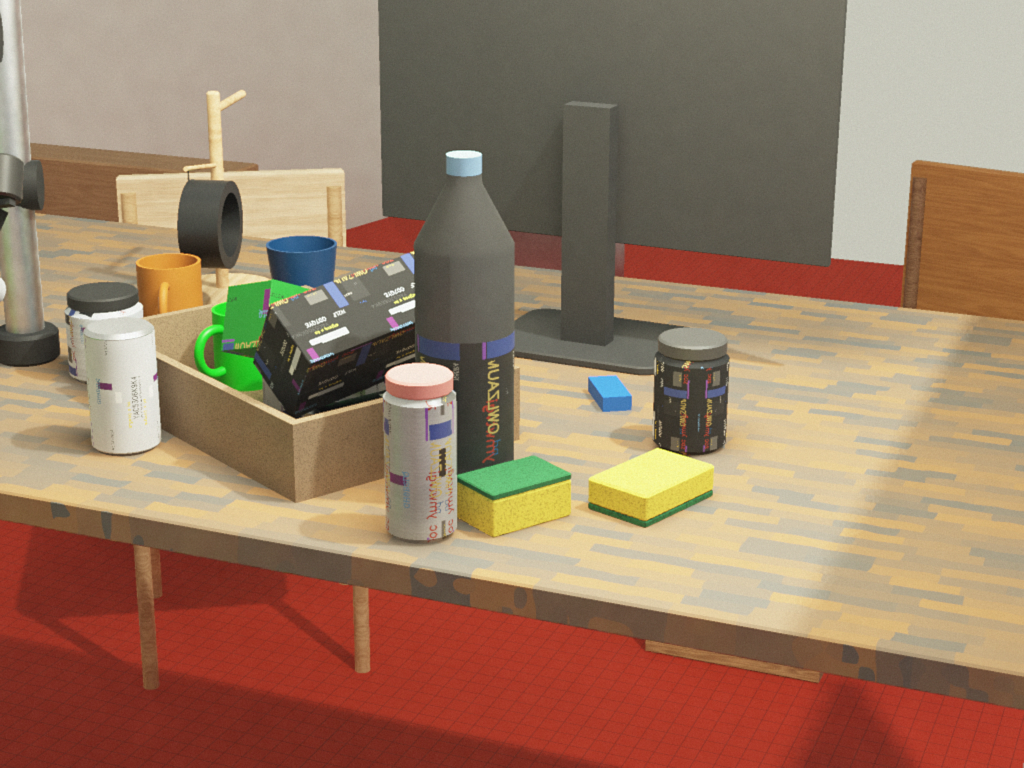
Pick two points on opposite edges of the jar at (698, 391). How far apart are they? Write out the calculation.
Actual size ≈ 6.9 cm
Endpoints: (654, 390), (727, 393)
Size in pixels = √((727 - 654)² + (393 - 390)²) = 73 px
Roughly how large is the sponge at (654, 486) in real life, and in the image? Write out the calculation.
Actual size ≈ 11.2 cm
Endpoints: (596, 511), (707, 464)
Size in pixels = √((707 - 596)² + (511 - 464)²) = 121 px
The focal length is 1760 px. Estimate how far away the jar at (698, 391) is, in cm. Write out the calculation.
Depth = focal length · actual size / size in pixels = 1760 · 6.9 / 73 = 166.4 cm
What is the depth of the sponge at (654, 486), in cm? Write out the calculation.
Depth = focal length · actual size / size in pixels = 1760 · 11.2 / 121 = 162.9 cm
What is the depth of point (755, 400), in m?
1.851
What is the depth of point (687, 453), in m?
1.693
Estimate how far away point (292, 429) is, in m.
1.559
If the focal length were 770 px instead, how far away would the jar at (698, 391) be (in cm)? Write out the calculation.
Depth = focal length · actual size / size in pixels = 770 · 6.9 / 73 = 72.8 cm
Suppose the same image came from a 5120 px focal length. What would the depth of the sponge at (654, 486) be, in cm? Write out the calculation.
Depth = focal length · actual size / size in pixels = 5120 · 11.2 / 121 = 473.9 cm
